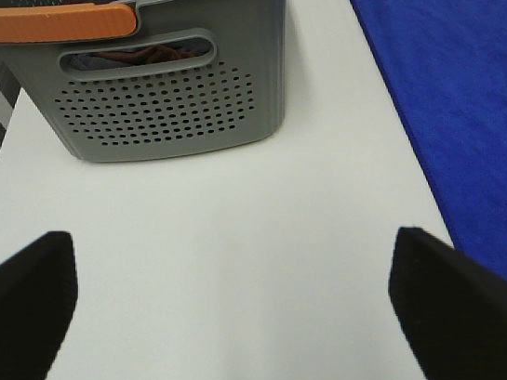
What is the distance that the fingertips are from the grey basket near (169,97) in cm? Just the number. 28.0
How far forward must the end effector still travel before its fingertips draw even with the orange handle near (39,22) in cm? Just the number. 22.1
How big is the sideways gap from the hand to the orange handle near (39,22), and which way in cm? left by 12.7
